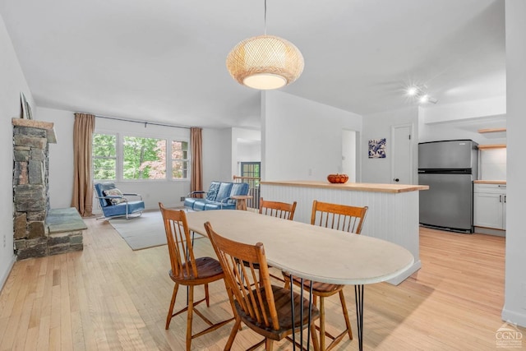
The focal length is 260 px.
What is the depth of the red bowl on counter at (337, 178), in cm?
315.4
